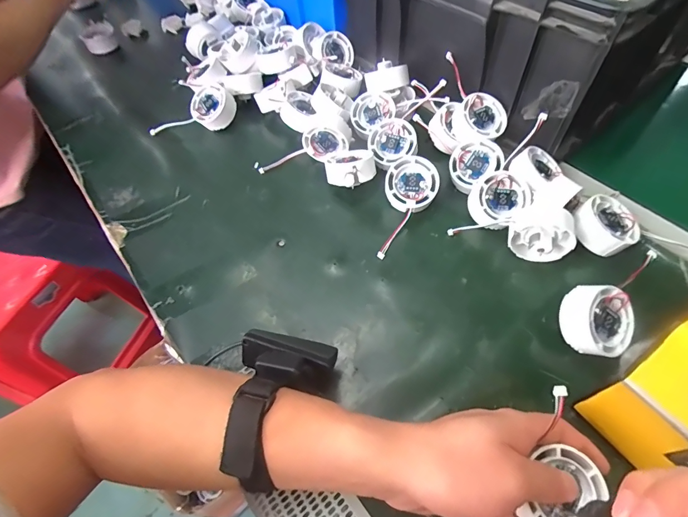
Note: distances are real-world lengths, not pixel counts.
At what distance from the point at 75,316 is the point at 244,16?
1.22m

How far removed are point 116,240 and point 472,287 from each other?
372 millimetres

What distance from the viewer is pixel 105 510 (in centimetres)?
92.0

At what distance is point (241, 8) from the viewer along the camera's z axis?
25.38 inches

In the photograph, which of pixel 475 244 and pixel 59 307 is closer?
pixel 475 244

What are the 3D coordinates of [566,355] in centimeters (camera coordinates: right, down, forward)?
(18.6, 8.1, 32.0)

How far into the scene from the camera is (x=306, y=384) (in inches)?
10.61

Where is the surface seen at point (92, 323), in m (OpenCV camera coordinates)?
(-0.937, 0.243, 1.422)

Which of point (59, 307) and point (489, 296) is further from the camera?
point (59, 307)

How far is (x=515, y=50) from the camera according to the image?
15.61 inches

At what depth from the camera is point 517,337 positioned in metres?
0.33

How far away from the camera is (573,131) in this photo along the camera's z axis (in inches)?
17.52

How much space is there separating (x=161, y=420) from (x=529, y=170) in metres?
0.39

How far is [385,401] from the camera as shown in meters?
0.30

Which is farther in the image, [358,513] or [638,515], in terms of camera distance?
[358,513]

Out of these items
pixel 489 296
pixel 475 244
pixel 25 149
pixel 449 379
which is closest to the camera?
pixel 449 379

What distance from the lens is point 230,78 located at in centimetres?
52.7

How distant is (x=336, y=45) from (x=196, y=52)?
0.22m

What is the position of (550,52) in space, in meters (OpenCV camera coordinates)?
(0.199, -0.198, 0.367)

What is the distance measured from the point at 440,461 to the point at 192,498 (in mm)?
707

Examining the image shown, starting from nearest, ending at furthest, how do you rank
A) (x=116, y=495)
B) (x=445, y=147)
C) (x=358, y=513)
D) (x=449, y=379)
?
(x=358, y=513)
(x=449, y=379)
(x=445, y=147)
(x=116, y=495)

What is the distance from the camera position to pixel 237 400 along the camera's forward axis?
244 mm

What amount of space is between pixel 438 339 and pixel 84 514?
104.9cm
